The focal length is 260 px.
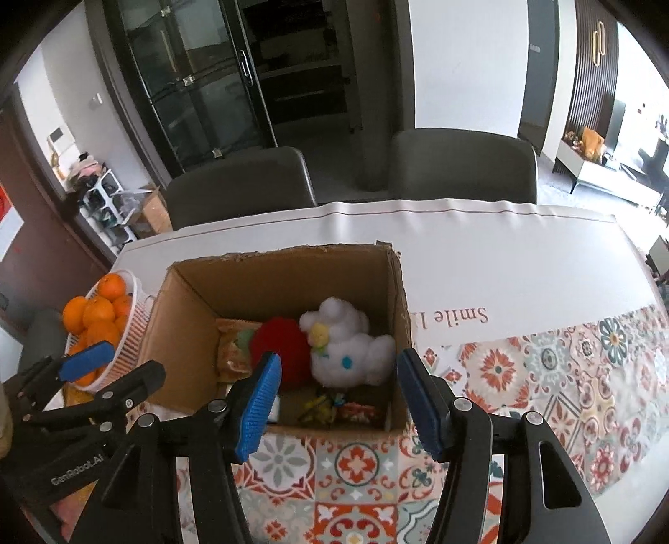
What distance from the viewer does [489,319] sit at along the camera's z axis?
0.312m

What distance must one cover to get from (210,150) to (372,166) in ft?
3.314

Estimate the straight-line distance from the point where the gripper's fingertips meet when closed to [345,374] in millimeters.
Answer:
111

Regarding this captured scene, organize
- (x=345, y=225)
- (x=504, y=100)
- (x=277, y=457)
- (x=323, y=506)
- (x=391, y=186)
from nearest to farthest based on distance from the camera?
(x=323, y=506)
(x=277, y=457)
(x=345, y=225)
(x=391, y=186)
(x=504, y=100)

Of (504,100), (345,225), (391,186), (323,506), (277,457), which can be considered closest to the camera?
(323,506)

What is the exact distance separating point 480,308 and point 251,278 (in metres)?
0.299

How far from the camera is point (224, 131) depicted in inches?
45.10

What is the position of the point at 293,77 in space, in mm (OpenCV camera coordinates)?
(-498, -2346, 2135)

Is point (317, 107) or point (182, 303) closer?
point (182, 303)

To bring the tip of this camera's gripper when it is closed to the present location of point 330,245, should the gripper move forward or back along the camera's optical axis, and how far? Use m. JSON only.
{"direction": "forward", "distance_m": 0.088}

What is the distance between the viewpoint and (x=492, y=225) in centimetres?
40.8

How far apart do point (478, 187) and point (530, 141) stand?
295.2 centimetres

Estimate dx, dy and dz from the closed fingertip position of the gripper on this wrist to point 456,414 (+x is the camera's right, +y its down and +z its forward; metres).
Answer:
(0.037, 0.005, -0.059)

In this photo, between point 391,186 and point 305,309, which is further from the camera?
point 391,186

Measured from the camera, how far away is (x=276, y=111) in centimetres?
246.0

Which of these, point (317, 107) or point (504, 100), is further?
point (317, 107)

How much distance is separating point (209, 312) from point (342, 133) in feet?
8.260

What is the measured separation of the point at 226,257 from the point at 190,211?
0.407m

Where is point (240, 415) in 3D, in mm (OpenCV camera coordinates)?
(-33, 42, 74)

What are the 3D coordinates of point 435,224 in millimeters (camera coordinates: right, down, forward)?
(173, -113, 425)

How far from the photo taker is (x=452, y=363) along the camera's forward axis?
289 millimetres

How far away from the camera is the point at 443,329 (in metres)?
0.317

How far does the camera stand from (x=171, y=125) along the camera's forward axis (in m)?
1.053

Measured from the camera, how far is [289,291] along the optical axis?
0.264 m

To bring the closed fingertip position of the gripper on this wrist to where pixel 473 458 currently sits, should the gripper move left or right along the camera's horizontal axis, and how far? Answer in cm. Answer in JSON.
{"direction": "right", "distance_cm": 3.5}

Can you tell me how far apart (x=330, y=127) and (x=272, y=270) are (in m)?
2.754

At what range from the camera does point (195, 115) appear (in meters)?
1.031
